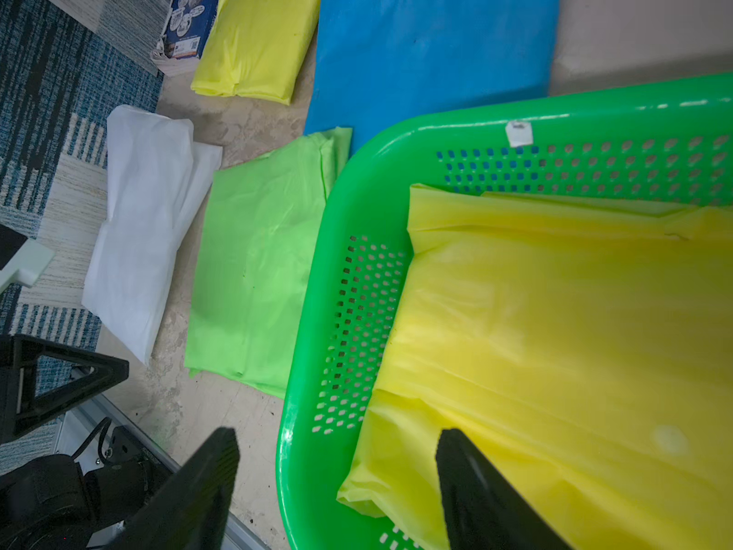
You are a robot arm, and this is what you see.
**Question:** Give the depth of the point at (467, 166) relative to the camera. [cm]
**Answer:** 19.8cm.

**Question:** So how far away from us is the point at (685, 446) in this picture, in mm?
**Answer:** 170mm.

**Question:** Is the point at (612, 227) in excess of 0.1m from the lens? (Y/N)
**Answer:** Y.

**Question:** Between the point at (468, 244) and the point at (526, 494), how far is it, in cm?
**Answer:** 14.7cm.

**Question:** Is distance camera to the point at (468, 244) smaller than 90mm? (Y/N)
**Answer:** N.

